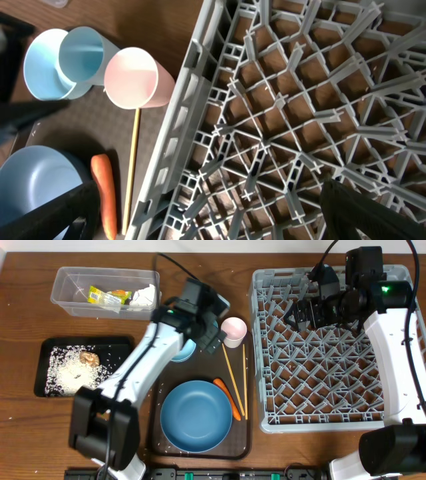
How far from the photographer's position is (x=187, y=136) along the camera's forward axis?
29.3 cm

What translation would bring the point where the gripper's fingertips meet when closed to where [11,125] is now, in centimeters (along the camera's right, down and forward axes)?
(-17.1, -2.9, 8.9)

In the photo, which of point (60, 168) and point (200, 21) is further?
point (60, 168)

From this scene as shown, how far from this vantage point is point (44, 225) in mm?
61

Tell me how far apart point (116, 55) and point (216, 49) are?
13.0cm

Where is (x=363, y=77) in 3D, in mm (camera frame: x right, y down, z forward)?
(195, -53, 273)

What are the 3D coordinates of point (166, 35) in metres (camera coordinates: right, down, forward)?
(-0.073, -0.135, 0.350)

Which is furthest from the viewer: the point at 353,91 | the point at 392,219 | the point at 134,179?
the point at 134,179

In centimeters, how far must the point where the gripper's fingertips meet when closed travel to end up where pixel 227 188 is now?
22.6

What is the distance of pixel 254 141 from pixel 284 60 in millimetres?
120

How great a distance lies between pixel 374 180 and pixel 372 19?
0.181 meters

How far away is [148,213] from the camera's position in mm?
266

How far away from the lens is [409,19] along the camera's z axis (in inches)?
10.15

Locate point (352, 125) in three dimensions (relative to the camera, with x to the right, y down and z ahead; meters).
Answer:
(0.181, 0.009, 0.274)

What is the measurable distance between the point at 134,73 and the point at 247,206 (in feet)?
0.818

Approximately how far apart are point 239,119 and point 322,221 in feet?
0.753

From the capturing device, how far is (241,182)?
0.996ft

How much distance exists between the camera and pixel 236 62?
0.316m

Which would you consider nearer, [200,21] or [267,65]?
[200,21]

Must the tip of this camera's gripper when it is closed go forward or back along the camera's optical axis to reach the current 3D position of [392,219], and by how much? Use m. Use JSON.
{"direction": "back", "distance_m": 0.035}

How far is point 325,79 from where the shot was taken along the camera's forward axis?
285 mm

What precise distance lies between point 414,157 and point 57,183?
54.3 cm

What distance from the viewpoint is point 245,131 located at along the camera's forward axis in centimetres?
30.8

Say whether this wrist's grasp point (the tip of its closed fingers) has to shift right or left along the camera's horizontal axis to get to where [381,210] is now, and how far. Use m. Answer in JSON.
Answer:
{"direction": "right", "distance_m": 0.051}

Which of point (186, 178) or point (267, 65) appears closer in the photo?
point (267, 65)

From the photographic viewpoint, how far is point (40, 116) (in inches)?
8.34

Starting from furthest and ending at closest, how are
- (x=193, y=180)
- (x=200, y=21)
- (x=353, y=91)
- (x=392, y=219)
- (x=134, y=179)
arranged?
(x=134, y=179), (x=193, y=180), (x=353, y=91), (x=200, y=21), (x=392, y=219)
